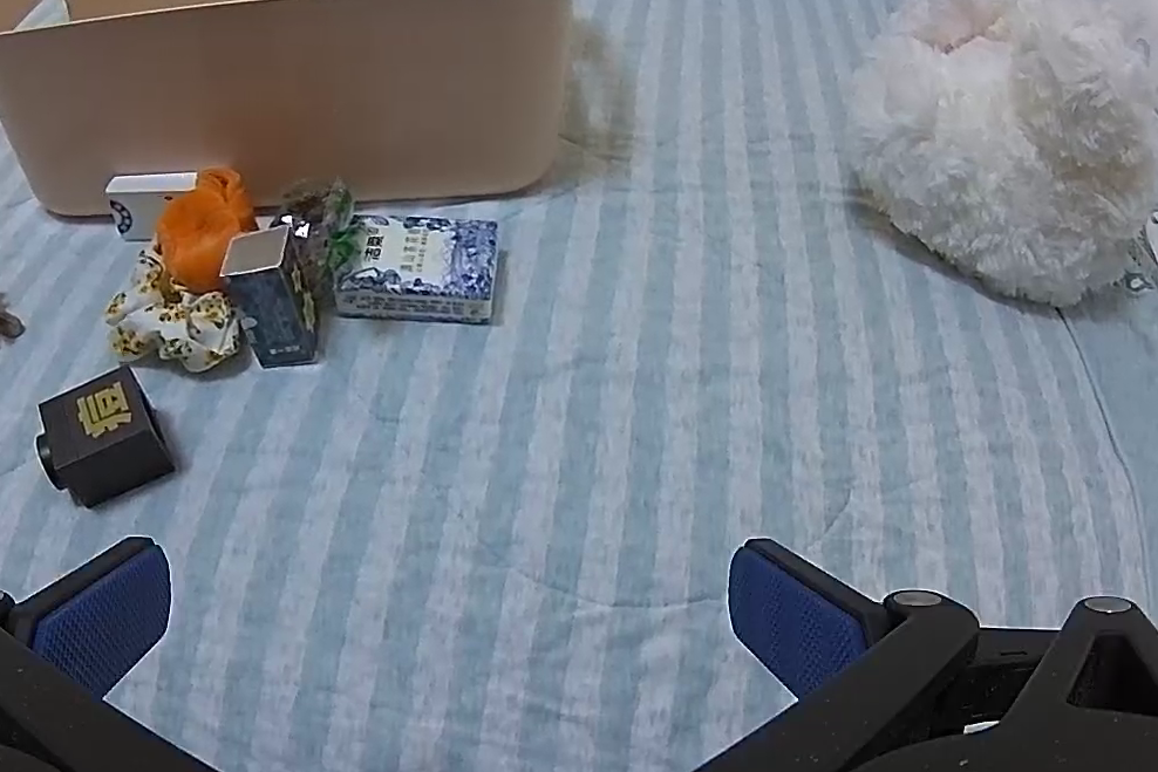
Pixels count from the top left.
Starting from the centre of the picture, which direction leads away from the fluffy white plush, left or right? Format: JSON
Answer:
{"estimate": "left"}
If an opening were sized for the fluffy white plush but the blue-and-white box near (417, 265) needed to pass through, would it be too narrow or too wide? Format: JSON
Answer:
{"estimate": "too wide"}
From the point of view of a person staring straight into this camera, is the fluffy white plush toward their left or right? Format: JSON
Answer:
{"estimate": "left"}
When carrying the blue-and-white box near (417, 265) past obstacles, does the arm need less clearance than with the fluffy white plush? Format: JSON
Answer:
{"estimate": "yes"}
